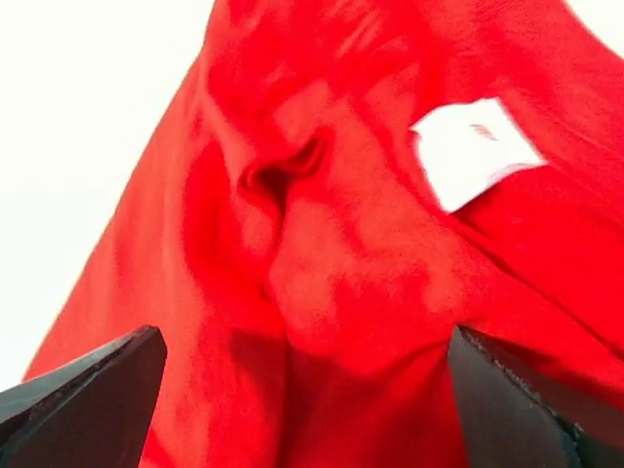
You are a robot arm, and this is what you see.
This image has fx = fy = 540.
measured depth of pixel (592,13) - 133 mm
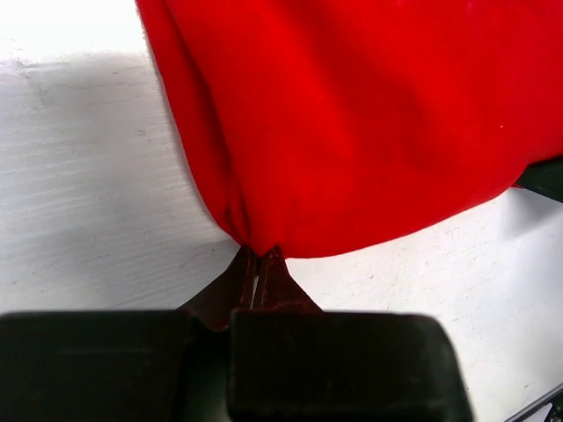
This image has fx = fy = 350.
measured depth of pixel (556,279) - 294 mm
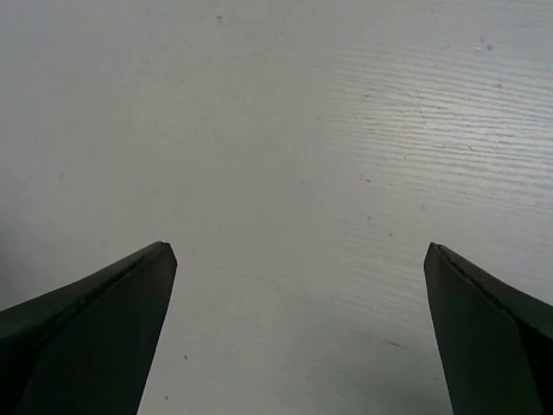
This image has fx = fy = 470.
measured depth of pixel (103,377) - 106 mm
